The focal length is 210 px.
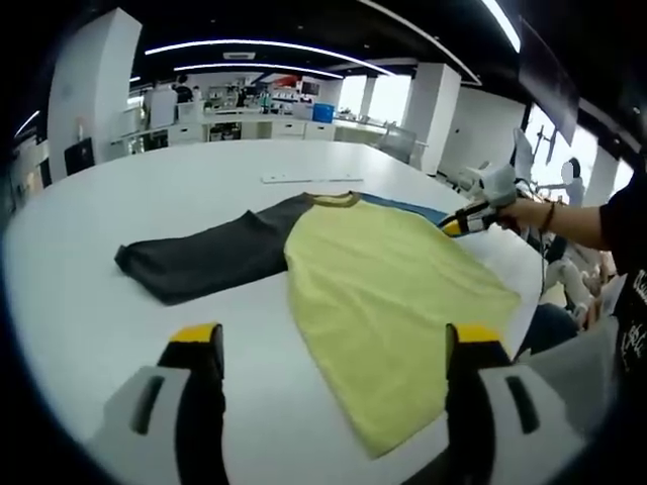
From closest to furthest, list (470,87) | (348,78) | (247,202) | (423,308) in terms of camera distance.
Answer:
(423,308)
(247,202)
(470,87)
(348,78)

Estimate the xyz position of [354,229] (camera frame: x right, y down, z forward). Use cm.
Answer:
(3.9, -1.3, 37.9)

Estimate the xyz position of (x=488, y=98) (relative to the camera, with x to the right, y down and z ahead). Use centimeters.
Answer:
(358.4, -318.6, 310.0)

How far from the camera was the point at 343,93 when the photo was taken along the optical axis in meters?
6.19

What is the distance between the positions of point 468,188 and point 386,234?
3.00 meters

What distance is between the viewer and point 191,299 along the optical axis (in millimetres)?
200

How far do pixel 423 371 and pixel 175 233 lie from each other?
1.302ft

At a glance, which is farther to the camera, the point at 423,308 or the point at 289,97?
the point at 289,97

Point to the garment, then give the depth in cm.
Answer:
[384,292], 26.5 cm

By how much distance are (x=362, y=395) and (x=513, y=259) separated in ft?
1.72

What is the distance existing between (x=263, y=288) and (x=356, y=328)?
0.12 m

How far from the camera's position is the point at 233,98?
4.49m

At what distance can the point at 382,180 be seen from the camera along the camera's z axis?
0.67 metres

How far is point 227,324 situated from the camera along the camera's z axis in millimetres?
189

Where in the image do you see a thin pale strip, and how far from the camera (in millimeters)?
(308, 177), 575 millimeters

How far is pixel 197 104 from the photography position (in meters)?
1.56

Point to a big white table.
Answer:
(91,303)

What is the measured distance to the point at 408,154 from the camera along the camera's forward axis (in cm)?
255.8

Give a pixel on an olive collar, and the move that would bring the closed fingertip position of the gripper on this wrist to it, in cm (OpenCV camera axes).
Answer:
(334, 200), offset (0.6, -13.0, 33.2)

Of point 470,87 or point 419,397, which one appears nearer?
point 419,397

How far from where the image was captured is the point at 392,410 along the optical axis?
0.14 meters
